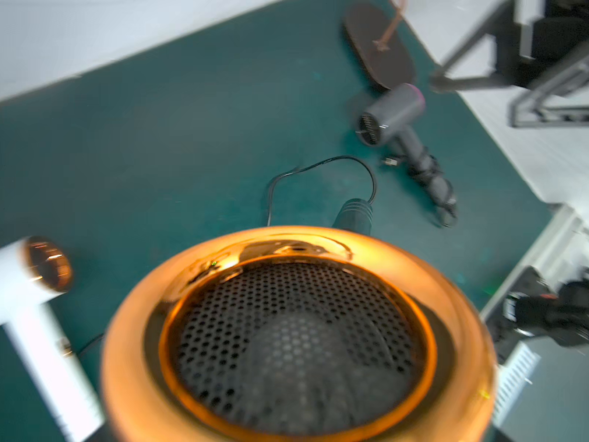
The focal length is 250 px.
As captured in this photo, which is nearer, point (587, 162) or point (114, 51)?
point (114, 51)

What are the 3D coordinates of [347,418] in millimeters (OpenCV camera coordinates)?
(14, 47, 65)

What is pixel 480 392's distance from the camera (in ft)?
0.214

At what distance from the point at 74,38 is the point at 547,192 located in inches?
38.06

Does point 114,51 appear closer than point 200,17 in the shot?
Yes

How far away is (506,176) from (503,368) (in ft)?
1.228

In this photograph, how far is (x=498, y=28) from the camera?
0.189 m

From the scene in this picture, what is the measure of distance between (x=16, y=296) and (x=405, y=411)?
39.8 centimetres

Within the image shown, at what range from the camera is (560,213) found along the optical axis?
0.571m

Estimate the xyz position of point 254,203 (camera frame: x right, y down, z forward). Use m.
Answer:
(-0.069, -0.029, 0.421)

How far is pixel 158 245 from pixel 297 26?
0.491 metres

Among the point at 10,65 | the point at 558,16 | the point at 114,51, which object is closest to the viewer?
the point at 558,16

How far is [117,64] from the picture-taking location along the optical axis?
41.6cm

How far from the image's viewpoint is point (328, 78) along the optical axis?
1.661 feet

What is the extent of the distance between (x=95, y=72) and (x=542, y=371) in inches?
37.14

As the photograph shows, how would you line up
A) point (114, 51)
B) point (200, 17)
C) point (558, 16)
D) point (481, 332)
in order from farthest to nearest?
point (200, 17), point (114, 51), point (558, 16), point (481, 332)

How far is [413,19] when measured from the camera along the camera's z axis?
59.4cm

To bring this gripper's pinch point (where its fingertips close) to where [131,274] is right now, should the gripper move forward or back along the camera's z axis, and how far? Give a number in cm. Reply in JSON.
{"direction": "forward", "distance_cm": 26.5}

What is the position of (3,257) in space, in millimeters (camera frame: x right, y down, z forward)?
(-317, 37, 271)

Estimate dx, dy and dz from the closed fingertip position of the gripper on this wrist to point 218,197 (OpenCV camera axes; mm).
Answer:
(-126, -84, 313)

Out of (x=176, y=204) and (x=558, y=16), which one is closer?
(x=558, y=16)

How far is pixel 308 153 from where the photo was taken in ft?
1.519

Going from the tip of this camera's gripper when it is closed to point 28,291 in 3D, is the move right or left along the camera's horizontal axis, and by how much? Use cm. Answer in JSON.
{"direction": "left", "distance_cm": 29.9}

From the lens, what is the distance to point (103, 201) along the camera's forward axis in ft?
1.219

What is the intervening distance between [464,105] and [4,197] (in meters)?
0.869

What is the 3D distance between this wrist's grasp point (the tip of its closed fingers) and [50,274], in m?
0.363

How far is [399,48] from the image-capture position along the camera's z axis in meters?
0.543
